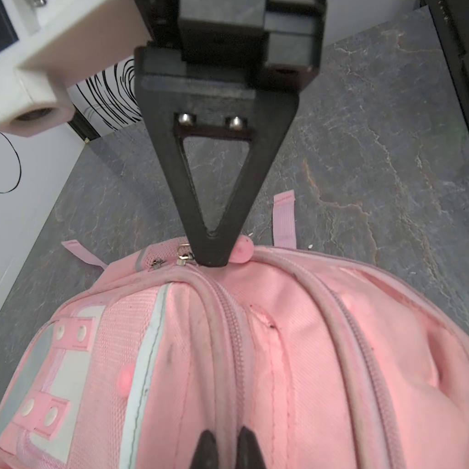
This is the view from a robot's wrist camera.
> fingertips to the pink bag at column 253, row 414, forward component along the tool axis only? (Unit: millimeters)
8
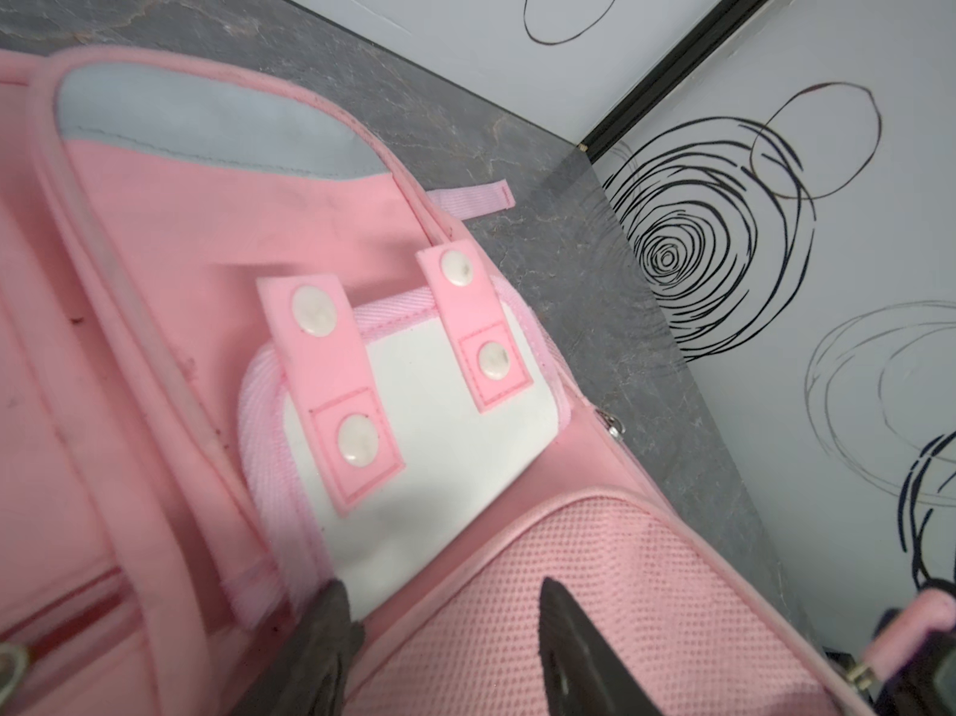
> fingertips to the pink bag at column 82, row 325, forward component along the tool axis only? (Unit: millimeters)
32
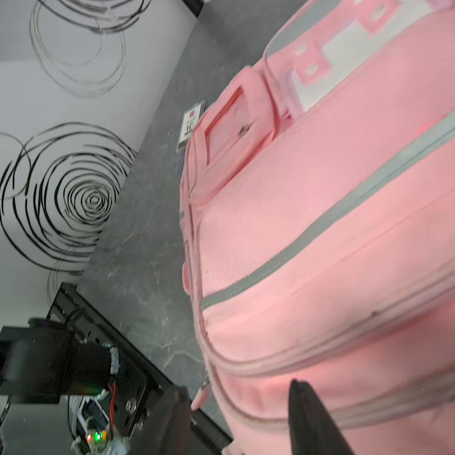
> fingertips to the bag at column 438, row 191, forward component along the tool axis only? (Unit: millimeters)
62
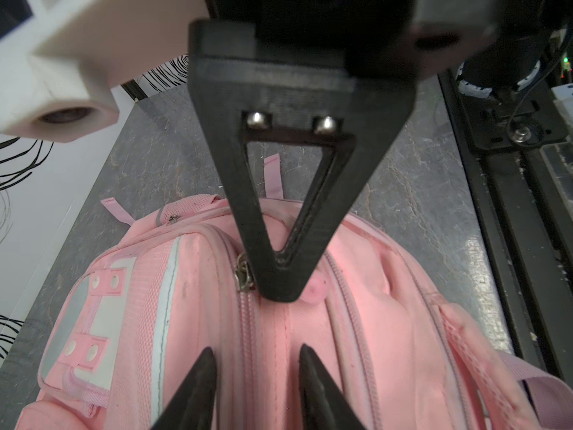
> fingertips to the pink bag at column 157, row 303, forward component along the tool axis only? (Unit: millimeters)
37
